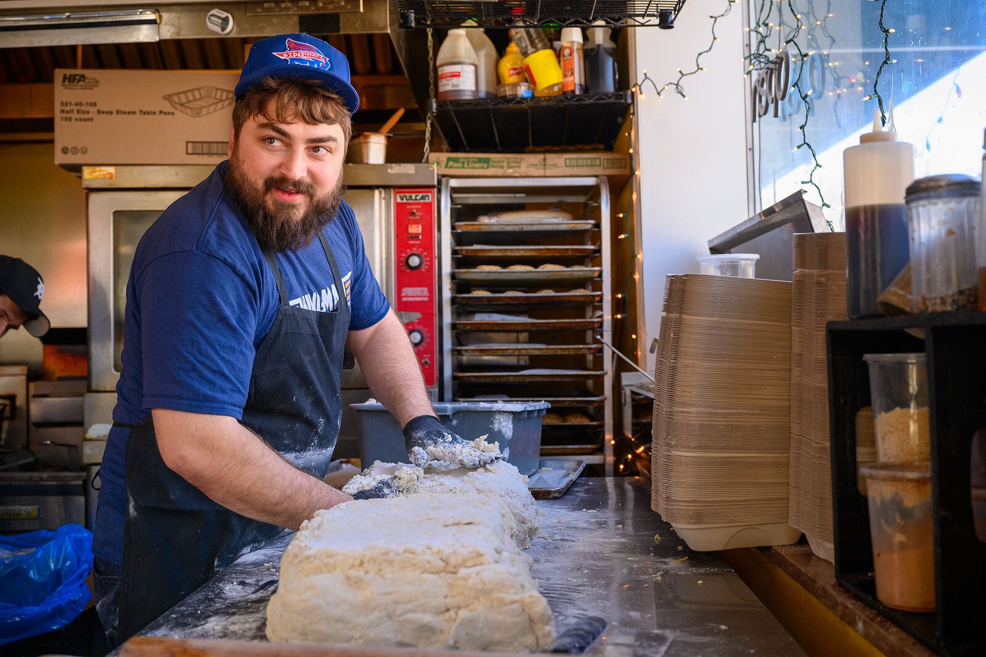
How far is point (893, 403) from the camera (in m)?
0.850
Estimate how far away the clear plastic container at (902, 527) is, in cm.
82.1
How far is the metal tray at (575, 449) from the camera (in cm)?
305.7
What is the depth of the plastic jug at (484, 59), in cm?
320.3
